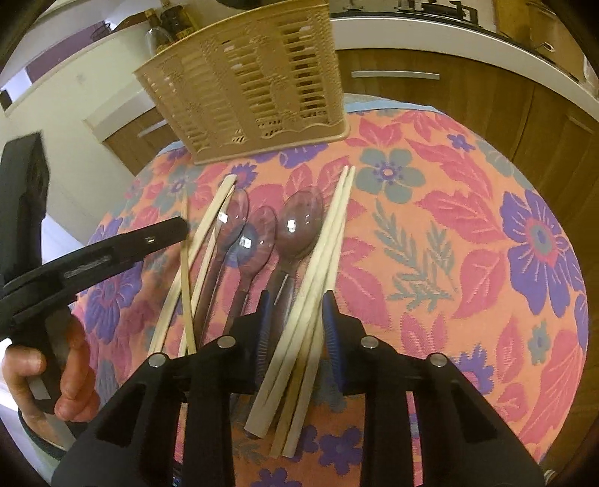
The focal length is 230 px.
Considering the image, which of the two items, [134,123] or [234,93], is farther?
[134,123]

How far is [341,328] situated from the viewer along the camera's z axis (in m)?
0.089

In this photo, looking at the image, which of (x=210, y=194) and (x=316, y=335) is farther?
(x=210, y=194)

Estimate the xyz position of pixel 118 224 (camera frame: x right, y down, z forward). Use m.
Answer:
(-0.246, -0.026, 0.242)

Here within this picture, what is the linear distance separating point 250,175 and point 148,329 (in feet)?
0.560

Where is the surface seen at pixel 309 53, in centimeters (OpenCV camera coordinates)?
(0.8, -14.9, 13.4)

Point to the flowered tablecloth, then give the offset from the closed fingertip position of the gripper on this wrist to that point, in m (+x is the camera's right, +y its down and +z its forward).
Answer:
[467, 232], offset (0.122, -0.045, 0.004)

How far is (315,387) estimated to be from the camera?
11.2 cm

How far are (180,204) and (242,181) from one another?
0.247ft

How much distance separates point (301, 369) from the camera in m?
0.117

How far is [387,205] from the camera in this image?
16.1 centimetres

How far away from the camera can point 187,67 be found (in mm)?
137

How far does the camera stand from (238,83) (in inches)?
6.19

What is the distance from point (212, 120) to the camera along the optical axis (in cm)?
19.3

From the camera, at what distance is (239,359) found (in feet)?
0.229

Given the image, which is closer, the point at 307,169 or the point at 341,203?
the point at 341,203

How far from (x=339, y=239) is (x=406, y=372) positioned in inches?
4.04

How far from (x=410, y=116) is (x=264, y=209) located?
0.198 metres
